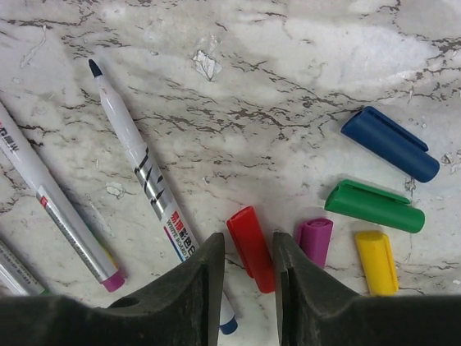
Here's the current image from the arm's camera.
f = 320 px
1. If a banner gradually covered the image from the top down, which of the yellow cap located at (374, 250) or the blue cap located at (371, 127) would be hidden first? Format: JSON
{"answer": "the blue cap"}
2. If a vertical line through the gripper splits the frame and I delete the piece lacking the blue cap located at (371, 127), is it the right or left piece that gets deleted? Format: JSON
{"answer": "left"}
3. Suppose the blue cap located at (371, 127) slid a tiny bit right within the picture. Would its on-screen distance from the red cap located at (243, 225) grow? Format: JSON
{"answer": "yes"}
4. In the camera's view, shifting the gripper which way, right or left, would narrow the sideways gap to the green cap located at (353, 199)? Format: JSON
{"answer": "right"}
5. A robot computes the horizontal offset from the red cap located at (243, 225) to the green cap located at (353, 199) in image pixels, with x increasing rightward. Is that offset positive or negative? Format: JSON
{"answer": "positive"}
